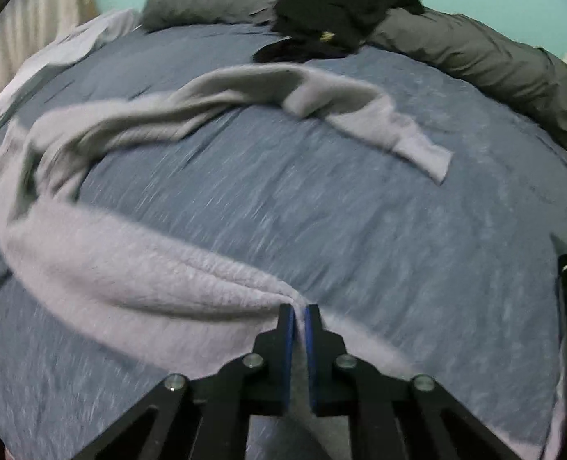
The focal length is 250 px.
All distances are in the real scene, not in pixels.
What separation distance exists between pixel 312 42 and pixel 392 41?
0.262 metres

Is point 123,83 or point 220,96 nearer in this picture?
point 220,96

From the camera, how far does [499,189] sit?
10.70 inches

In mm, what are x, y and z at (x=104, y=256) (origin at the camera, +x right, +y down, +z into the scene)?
(-151, 19, 172)

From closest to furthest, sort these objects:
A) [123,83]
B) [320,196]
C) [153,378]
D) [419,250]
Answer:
[153,378], [419,250], [320,196], [123,83]

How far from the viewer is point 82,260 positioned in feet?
0.554

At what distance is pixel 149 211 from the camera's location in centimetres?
23.9

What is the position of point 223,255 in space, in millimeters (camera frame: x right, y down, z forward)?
(-53, 22, 215)

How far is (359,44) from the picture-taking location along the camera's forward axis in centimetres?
53.0

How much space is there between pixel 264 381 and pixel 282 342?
2.3 cm

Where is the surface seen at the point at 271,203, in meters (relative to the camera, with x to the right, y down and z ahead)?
(-0.011, -0.025, 0.244)

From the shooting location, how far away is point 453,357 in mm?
157

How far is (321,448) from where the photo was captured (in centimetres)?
12.4

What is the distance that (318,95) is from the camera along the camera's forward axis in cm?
29.8

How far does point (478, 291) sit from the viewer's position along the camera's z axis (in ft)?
0.622

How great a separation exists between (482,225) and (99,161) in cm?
50.9

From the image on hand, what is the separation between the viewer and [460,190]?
264mm

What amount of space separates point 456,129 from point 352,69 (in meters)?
0.251

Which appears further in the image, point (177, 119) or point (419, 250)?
point (177, 119)

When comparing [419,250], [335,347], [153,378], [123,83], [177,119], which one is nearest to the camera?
[335,347]

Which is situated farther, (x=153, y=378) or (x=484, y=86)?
(x=484, y=86)

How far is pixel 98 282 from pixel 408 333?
0.262 metres

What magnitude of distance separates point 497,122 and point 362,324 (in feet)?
1.932
